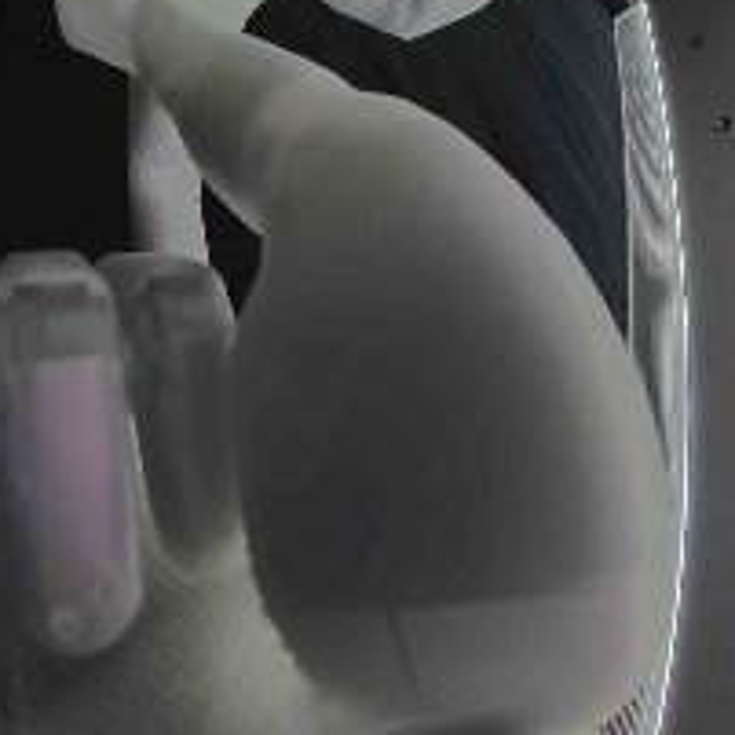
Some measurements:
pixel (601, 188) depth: 1.71 m
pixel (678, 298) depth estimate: 1.59 m
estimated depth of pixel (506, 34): 1.39 m
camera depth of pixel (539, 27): 1.59 m
